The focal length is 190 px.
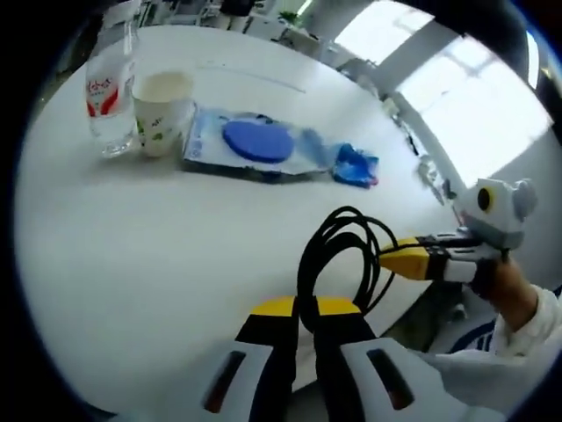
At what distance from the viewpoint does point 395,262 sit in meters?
0.146

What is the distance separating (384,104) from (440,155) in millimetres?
1228

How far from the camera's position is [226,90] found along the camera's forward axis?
0.902 ft

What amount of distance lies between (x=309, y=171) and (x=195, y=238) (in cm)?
17.5

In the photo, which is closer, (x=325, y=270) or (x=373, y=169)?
(x=325, y=270)

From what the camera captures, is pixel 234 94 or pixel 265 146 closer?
pixel 265 146

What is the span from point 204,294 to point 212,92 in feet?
1.056

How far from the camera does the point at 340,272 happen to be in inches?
9.16

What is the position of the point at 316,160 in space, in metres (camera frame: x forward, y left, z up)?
(0.278, -0.027, 0.088)

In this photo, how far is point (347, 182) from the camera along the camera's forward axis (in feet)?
1.060

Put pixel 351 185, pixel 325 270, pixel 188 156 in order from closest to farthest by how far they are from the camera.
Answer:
pixel 188 156 → pixel 325 270 → pixel 351 185

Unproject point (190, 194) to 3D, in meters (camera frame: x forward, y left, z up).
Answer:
(0.172, 0.114, 0.024)

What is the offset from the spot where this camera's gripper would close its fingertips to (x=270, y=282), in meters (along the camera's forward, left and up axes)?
(0.056, 0.026, -0.016)

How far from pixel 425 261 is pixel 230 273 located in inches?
6.90

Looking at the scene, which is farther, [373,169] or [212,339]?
[373,169]

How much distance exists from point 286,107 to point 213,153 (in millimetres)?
227

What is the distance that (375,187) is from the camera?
0.384 m

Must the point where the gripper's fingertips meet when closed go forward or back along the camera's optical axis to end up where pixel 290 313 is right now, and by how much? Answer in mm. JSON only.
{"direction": "back", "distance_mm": 40}

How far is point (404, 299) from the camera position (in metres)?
0.285

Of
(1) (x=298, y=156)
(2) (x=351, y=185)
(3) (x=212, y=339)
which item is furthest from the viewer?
(2) (x=351, y=185)

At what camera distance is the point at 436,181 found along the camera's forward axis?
3.270ft

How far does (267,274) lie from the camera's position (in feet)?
0.599

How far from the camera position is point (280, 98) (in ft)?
1.157

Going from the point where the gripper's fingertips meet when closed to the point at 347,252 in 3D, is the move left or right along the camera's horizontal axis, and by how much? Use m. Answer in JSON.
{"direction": "right", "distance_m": 0.071}

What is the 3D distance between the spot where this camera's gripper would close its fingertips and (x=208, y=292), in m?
0.083

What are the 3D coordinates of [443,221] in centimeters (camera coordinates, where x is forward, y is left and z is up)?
(68.6, -68.3, -1.7)

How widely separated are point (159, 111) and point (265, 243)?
0.576 ft
